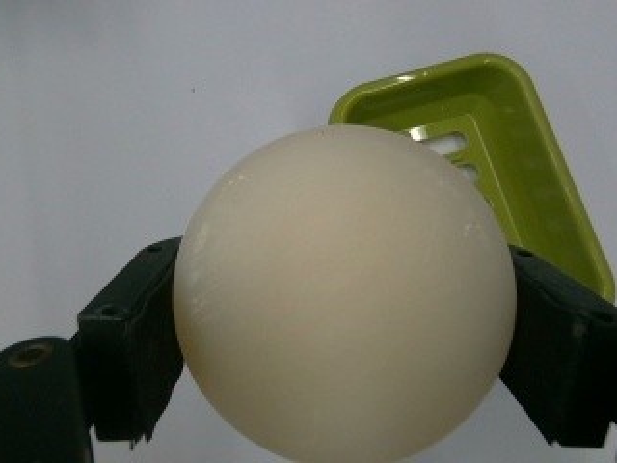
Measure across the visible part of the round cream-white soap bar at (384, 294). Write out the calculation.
Real span ~ 6.4 cm
Endpoints: (174, 294), (513, 294)
Span in pixels = 513 - 174 = 339 px
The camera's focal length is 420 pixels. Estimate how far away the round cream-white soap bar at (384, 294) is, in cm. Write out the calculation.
Distance = focal length * real span / span in pixels = 420 * 6.4 / 339 = 7.9 cm
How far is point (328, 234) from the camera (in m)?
0.073
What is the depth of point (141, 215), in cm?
21.8
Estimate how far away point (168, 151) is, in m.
0.223
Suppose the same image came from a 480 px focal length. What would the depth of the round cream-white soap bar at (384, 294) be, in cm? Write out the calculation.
Distance = focal length * real span / span in pixels = 480 * 6.4 / 339 = 9.1 cm
